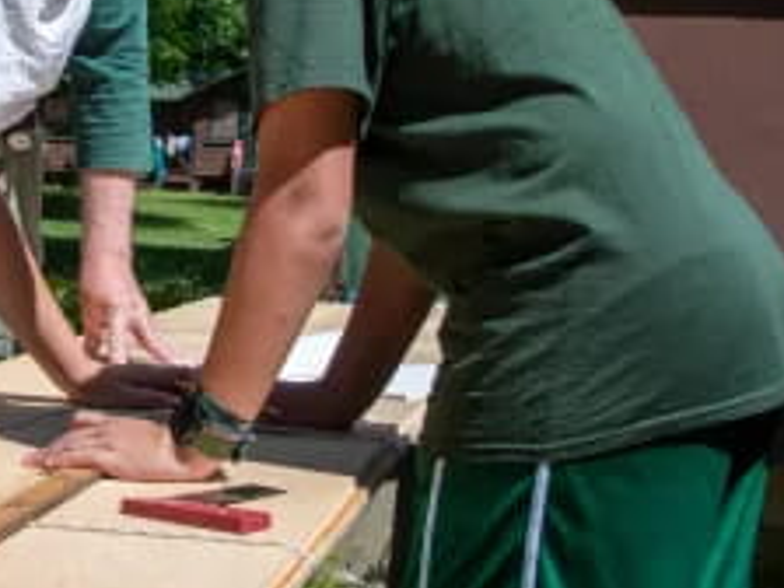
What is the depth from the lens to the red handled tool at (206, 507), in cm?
259.0
